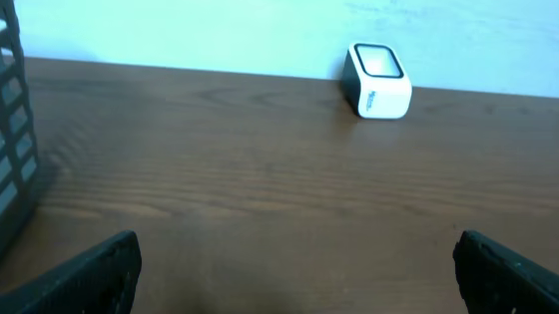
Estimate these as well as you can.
The side offset from the fingertips to the dark grey plastic basket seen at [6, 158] works out to 206 mm left.
The depth of the dark grey plastic basket is 228 mm.
